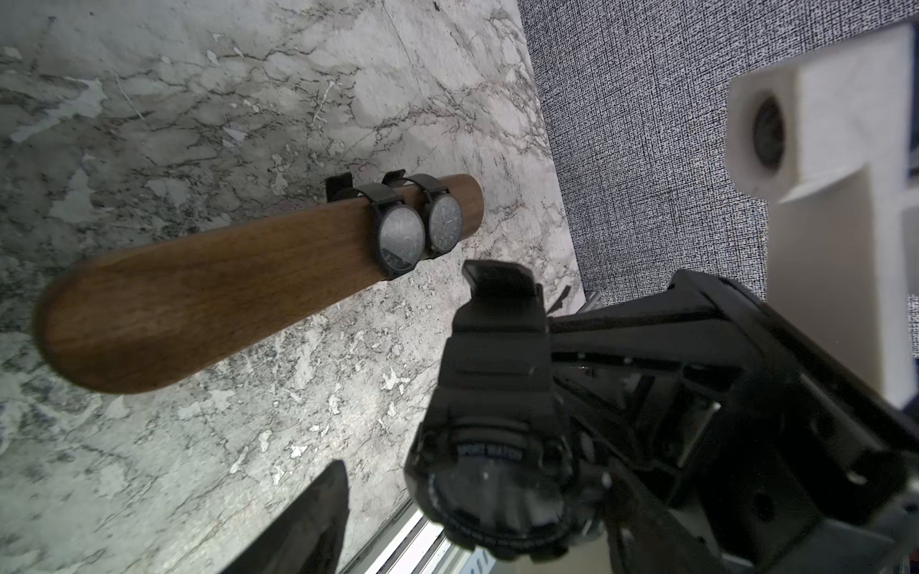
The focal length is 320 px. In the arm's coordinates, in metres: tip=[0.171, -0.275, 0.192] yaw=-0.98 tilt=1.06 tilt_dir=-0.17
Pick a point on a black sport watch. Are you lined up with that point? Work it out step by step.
Black sport watch: at (497, 477)
Going straight down, the gripper lands at: (469, 474)
Offset right in the picture ≈ -0.014 m (measured in the arm's xy plane; from this camera angle, the point appears right of the landing spot)
Offset up in the picture ≈ 0.007 m
Picture right, in the arm's axes = (cos(yaw), sin(yaw)) = (cos(-0.98), sin(-0.98)) = (0.557, -0.830)
Picture up, in the arm's axes = (-sin(yaw), cos(yaw)) = (0.830, 0.557)
Move = offset right × picture right + offset up × picture up = -0.014 × (0.557, -0.830) + 0.007 × (0.830, 0.557) = (-0.002, 0.016) m
Target = tip + move = (0.171, -0.275) + (-0.002, 0.016) = (0.169, -0.259) m
Distance to move = √((-0.002)² + 0.016²) = 0.016 m
Lined up (within 0.02 m)? 0.016 < 0.02, so yes
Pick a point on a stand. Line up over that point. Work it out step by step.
Stand: at (224, 288)
Going straight down, the gripper lands at: (469, 474)
Offset right in the picture ≈ -0.045 m
Offset up in the picture ≈ 0.059 m
Picture right, in the arm's axes = (cos(yaw), sin(yaw)) = (cos(-0.98), sin(-0.98)) = (0.557, -0.830)
Picture up, in the arm's axes = (-sin(yaw), cos(yaw)) = (0.830, 0.557)
Move = offset right × picture right + offset up × picture up = -0.045 × (0.557, -0.830) + 0.059 × (0.830, 0.557) = (0.024, 0.070) m
Target = tip + move = (0.171, -0.275) + (0.024, 0.070) = (0.195, -0.205) m
Distance to move = √(0.024² + 0.070²) = 0.074 m
Lined up already (within 0.02 m)? 0.074 ≥ 0.02, so no
